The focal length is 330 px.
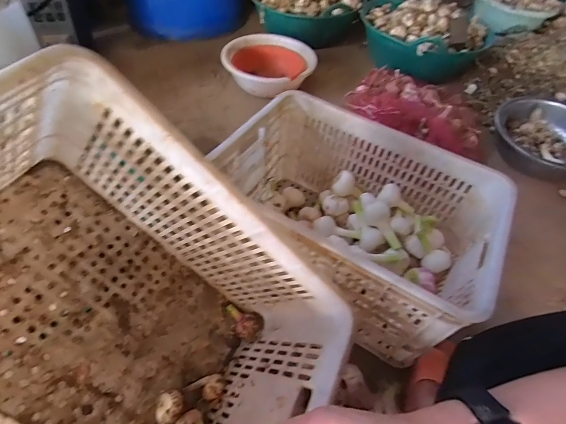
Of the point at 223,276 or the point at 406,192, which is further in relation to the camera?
the point at 406,192

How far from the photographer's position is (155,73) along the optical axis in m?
1.31

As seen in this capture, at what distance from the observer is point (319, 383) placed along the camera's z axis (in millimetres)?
470

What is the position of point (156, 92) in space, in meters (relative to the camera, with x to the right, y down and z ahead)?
(-0.465, -0.443, 1.224)

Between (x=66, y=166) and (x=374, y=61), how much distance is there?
1292mm

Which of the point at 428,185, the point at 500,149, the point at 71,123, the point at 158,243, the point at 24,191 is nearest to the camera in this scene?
the point at 71,123

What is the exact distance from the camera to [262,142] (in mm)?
769

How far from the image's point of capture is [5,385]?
45.3 centimetres

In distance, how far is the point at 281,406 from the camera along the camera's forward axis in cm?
48.3

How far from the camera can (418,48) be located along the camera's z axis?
1.21m

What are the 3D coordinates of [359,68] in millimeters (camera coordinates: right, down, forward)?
(327, -609, 1407)

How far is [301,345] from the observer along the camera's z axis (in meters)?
0.56

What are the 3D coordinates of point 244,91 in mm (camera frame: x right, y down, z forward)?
(-143, -444, 1218)

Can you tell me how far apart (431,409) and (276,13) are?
59.64 inches

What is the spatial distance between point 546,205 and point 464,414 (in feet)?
3.40

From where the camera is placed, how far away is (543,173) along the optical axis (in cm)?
98.9

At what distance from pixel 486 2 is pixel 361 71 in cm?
72.4

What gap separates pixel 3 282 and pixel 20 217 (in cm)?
9.8

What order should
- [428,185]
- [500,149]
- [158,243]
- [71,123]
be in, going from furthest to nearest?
[500,149], [428,185], [158,243], [71,123]

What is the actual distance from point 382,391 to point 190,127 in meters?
0.95

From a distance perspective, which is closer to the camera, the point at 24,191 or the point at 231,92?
the point at 24,191

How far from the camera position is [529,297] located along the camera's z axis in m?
0.83
